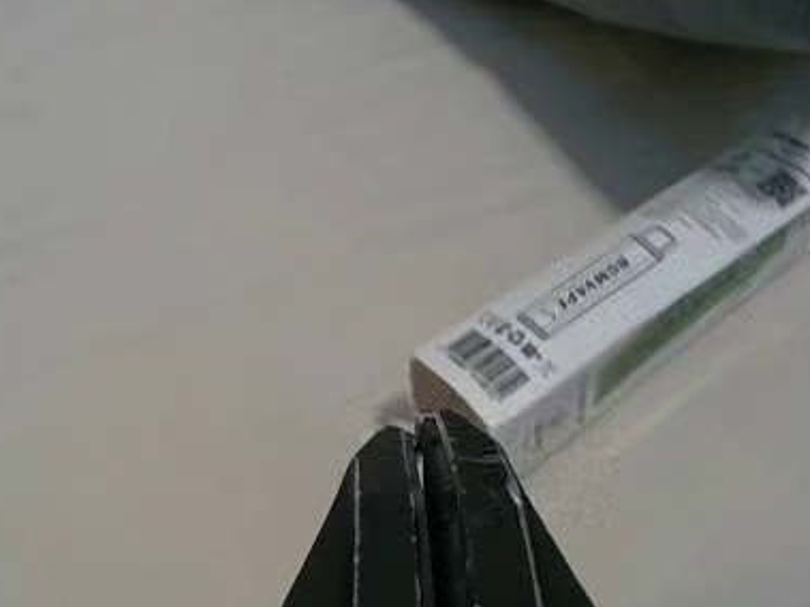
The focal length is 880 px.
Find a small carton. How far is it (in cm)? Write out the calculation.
Position in the image: (635, 283)
Opposite edges: (607, 234), (681, 344)
Span in pixels = √((681 − 607)² + (344 − 234)²) = 133 px
Physical span ≈ 3.8 cm
Distance = focal length × physical span ÷ span in pixels = 880 × 3.8 ÷ 133 = 25.1 cm
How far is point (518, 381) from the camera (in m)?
0.215
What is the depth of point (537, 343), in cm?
22.1
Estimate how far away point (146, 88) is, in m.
0.371
